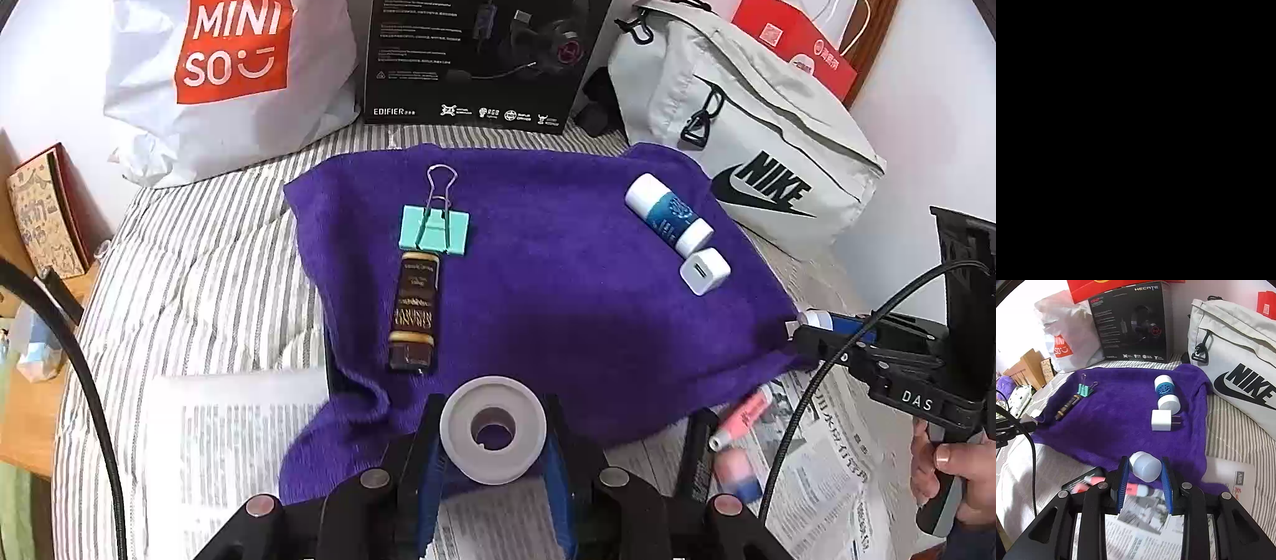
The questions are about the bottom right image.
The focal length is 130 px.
Looking at this photo, what's the depth of pixel <1222, 370>? 184 mm
Which of pixel <1120, 383> and the pale blue cap seen at <1146, 466> is at the greater distance from the camera? pixel <1120, 383>
What's the depth to pixel <1094, 350>? 385 mm
i need the depth for pixel <1070, 357> 356 mm
Distance of pixel <1176, 450> from the lens? 180 mm
Work out how far the pale blue cap seen at <1146, 466> is from pixel <1120, 383>. 240 mm
What's farther from the viewpoint: pixel <1068, 389> or pixel <1116, 366>? pixel <1116, 366>
